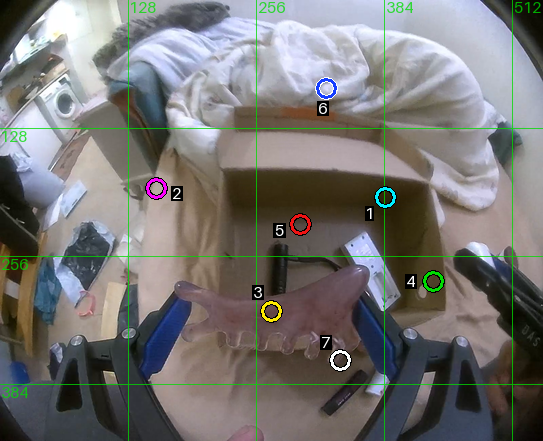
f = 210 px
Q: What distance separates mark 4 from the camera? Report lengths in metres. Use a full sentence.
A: Relative to the camera, mark 4 sits at a depth of 0.221m.
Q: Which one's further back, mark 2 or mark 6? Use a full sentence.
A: Given mark 2 and mark 6, the farther one from the lens is mark 2.
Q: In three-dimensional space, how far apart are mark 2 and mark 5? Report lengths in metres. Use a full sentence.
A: The estimated distance from mark 5 to mark 2 is 0.306m.
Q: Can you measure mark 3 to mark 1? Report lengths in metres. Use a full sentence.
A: The vector from mark 3 to mark 1 has a length of 0.275m.
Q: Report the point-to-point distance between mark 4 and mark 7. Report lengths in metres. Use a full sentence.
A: The direct distance between mark 4 and mark 7 works out to 0.174m.
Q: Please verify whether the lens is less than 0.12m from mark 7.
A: No
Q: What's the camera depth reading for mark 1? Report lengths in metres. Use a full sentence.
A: The camera sees mark 1 at a depth of 0.285m.
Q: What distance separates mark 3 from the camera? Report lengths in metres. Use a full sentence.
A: Seen from the camera, mark 3 lies at a depth of 0.096m.
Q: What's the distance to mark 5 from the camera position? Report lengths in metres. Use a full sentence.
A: Mark 5 has a depth from the camera of 0.314m.
